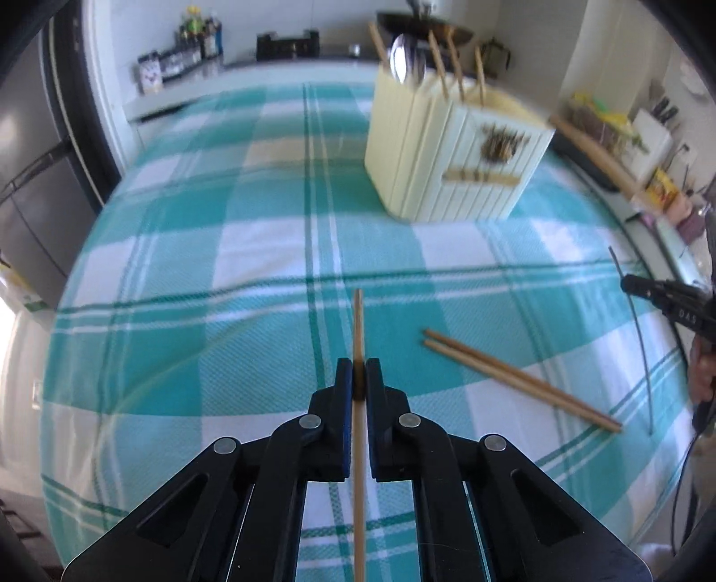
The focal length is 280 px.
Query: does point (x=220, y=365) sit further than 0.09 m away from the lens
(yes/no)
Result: Yes.
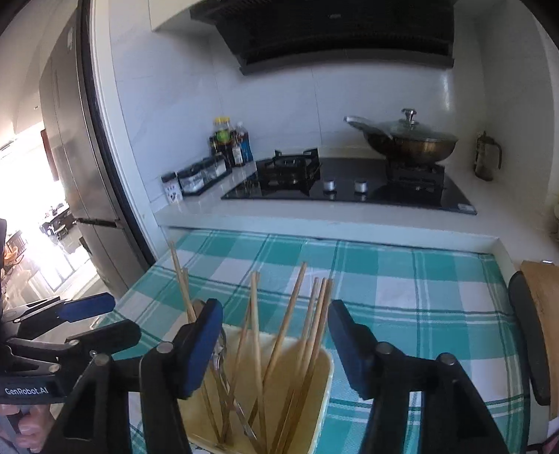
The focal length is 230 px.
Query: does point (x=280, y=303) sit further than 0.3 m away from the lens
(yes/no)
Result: Yes.
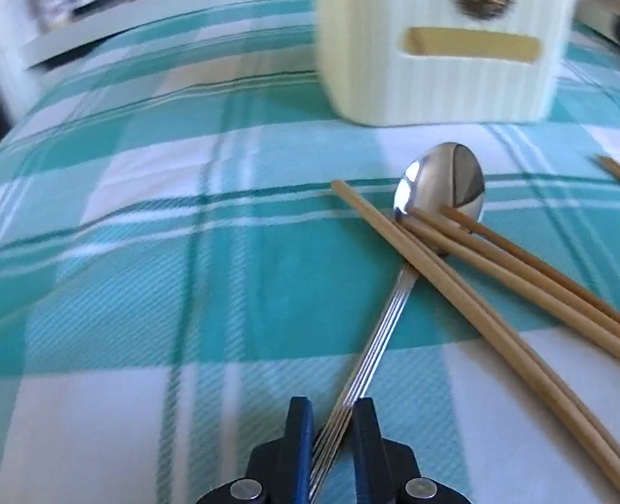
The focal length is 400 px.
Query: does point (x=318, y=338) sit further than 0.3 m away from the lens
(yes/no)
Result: No.
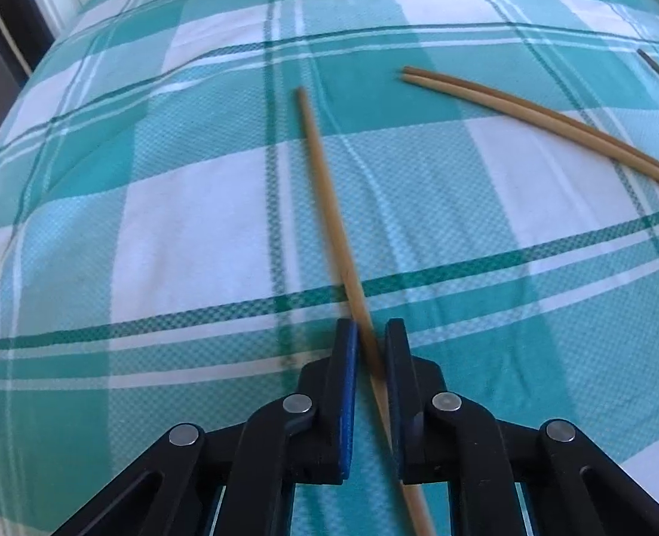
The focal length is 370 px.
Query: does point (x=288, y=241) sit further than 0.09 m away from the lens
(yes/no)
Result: Yes.
